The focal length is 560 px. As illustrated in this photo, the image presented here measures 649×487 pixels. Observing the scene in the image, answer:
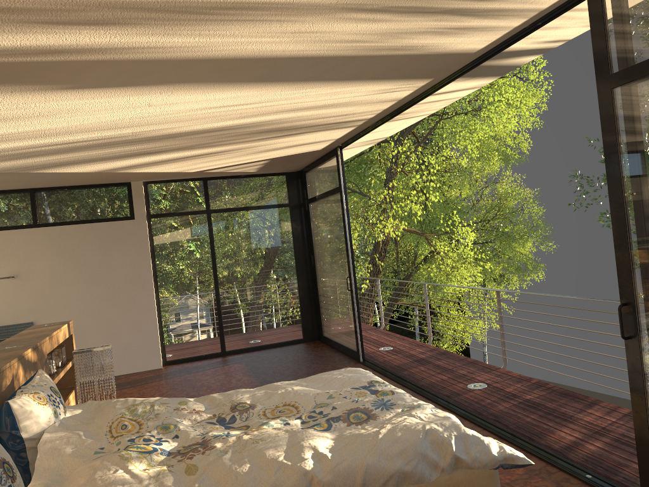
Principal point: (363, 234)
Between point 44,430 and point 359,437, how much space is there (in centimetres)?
150

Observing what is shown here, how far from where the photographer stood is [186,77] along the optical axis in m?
2.41

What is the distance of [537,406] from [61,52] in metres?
3.85

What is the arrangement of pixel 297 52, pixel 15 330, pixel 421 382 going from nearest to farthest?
pixel 297 52 < pixel 421 382 < pixel 15 330

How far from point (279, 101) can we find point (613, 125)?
6.06 ft

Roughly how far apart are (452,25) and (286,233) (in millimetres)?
5751

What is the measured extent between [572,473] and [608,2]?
2429mm

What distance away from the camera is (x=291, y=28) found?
214cm

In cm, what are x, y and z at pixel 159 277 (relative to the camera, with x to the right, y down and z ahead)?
(-274, 57, 751)

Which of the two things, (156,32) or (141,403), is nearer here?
(156,32)

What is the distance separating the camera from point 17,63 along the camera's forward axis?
181 centimetres

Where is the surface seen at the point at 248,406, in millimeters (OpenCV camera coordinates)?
(-610, 910, 2970)

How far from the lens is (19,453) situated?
253 cm

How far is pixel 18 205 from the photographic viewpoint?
697 centimetres

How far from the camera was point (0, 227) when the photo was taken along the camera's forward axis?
6.89 meters

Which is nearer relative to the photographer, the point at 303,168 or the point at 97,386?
the point at 97,386

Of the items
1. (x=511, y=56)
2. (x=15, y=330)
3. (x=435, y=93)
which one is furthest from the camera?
(x=15, y=330)

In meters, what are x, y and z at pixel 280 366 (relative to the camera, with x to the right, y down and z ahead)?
(-0.99, 1.57, 6.68)

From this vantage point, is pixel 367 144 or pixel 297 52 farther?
pixel 367 144

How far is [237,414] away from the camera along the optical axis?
9.50 feet

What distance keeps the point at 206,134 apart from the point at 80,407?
5.99 ft

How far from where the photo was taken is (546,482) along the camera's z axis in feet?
10.00

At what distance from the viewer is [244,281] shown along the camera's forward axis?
7.88 metres
